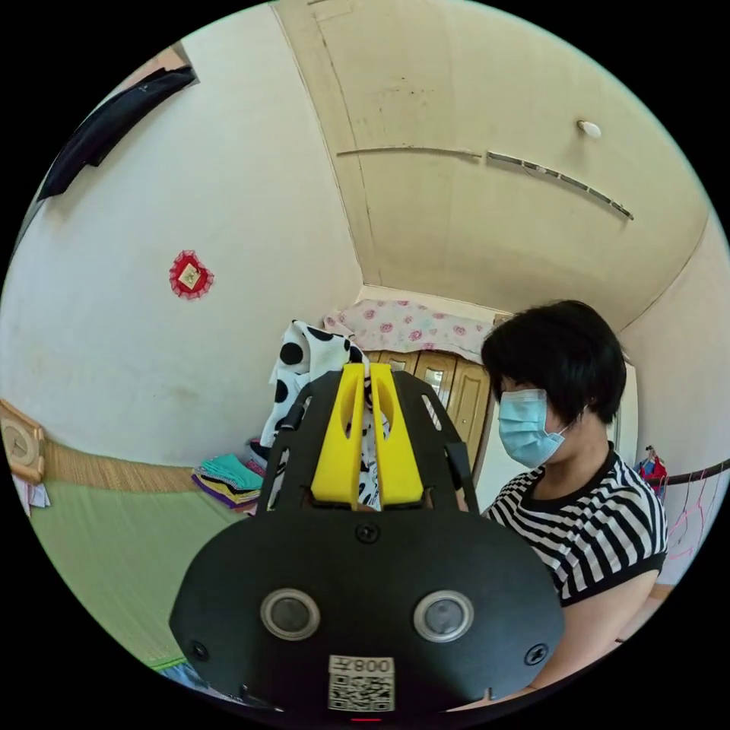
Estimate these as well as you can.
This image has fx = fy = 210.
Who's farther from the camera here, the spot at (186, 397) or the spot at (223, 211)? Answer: The spot at (186, 397)
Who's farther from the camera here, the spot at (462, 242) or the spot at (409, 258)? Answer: The spot at (409, 258)
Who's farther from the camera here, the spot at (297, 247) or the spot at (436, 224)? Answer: The spot at (436, 224)
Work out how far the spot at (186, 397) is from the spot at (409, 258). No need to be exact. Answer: 2.5m
